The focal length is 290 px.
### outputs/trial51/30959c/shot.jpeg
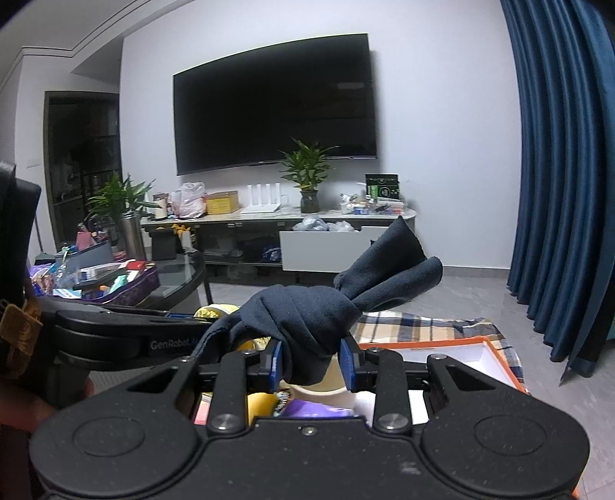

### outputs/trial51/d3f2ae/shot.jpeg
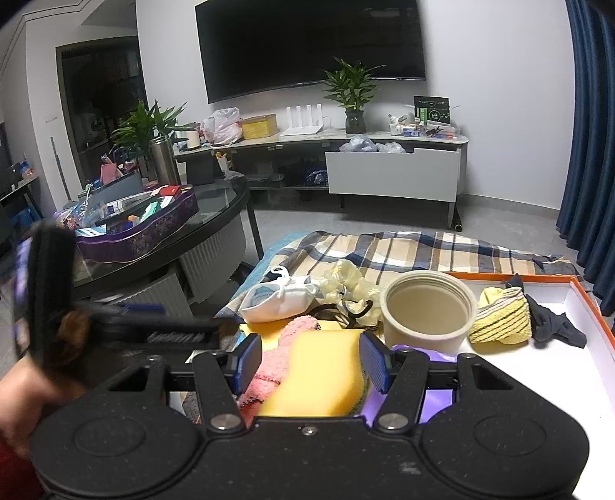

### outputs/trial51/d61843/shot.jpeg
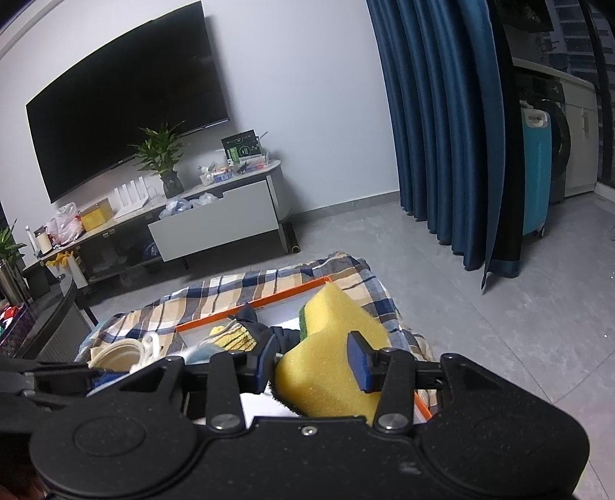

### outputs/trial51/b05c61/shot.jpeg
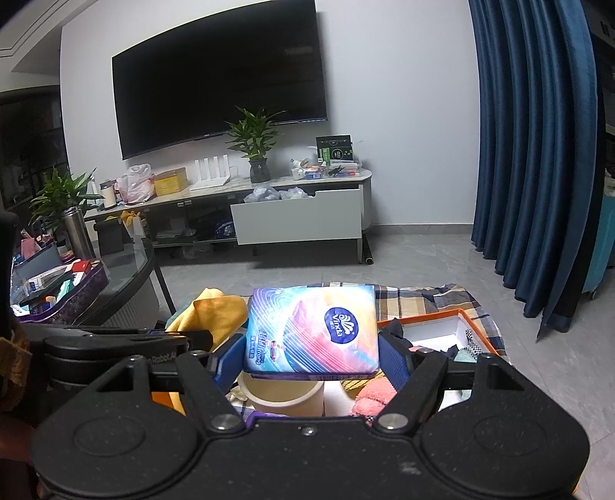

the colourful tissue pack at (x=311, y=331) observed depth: 0.4 feet
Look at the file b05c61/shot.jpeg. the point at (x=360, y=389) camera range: 1.1 feet
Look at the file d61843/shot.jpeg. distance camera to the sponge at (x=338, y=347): 0.4 feet
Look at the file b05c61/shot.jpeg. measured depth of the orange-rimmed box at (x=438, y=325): 1.3 feet
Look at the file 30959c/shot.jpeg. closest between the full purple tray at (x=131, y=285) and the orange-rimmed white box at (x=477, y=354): The orange-rimmed white box
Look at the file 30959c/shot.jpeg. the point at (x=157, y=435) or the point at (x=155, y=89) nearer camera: The point at (x=157, y=435)
